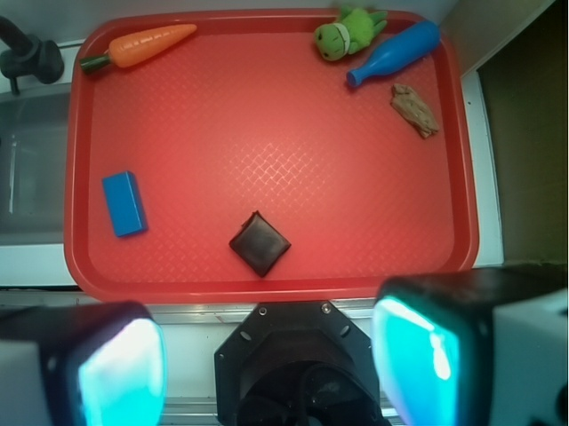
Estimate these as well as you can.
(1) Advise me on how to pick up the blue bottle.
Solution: Grip it across the middle of its body so it doesn't roll away.
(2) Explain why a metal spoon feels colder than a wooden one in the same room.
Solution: Metal conducts heat away from your hand faster than wood does.
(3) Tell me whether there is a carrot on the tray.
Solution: Yes, there is a carrot on the tray.
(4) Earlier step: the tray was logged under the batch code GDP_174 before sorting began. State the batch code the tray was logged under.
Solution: GDP_174
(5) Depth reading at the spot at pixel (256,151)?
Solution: approx. 11.7 inches
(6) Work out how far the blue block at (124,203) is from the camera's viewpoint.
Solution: approx. 11.2 inches
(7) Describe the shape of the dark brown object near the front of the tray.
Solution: It is roughly square with a flat top.
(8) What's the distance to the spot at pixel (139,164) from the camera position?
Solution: approx. 11.6 inches
